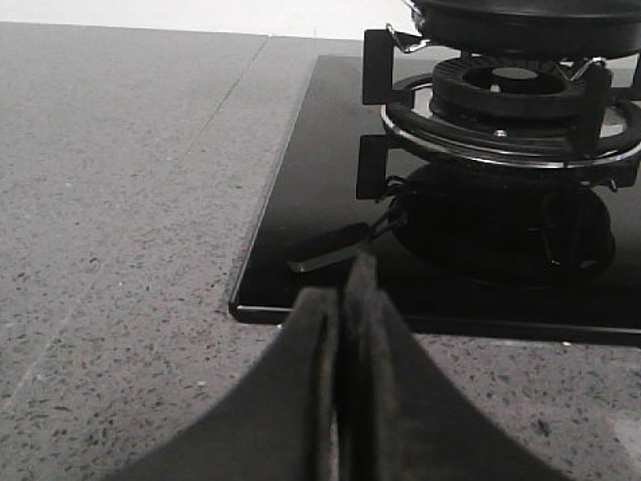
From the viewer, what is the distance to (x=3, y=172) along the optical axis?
1.218 ft

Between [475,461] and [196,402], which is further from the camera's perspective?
[196,402]

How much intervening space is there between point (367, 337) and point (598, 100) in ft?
1.02

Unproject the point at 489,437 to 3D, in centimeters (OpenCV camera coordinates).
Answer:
(1.9, 2.2, 7.4)

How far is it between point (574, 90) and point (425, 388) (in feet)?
1.16

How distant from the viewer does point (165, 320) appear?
9.99 inches

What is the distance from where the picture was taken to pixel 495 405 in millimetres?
217

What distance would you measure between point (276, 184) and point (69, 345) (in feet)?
0.48

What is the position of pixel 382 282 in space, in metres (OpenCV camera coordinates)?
(0.026, 0.017, 0.273)

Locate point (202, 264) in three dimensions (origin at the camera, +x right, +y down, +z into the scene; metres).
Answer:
(-0.051, 0.010, 0.289)

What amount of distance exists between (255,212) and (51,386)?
13.6cm

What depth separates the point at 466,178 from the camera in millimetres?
364

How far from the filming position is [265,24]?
0.70 metres

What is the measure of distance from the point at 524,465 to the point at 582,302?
8.31 inches

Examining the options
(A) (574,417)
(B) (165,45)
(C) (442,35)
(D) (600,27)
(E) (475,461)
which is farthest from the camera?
(B) (165,45)

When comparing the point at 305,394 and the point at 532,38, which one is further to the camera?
the point at 532,38

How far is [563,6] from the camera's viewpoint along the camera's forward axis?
468 millimetres

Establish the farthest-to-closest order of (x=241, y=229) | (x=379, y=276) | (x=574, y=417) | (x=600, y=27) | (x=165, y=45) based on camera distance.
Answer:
(x=165, y=45) > (x=600, y=27) > (x=241, y=229) > (x=379, y=276) > (x=574, y=417)

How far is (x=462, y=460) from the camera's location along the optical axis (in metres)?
0.07

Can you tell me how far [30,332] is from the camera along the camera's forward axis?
24.7 centimetres

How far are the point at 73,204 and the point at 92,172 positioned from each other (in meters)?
0.04

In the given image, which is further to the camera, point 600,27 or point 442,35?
point 442,35

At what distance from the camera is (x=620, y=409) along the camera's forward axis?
0.712ft
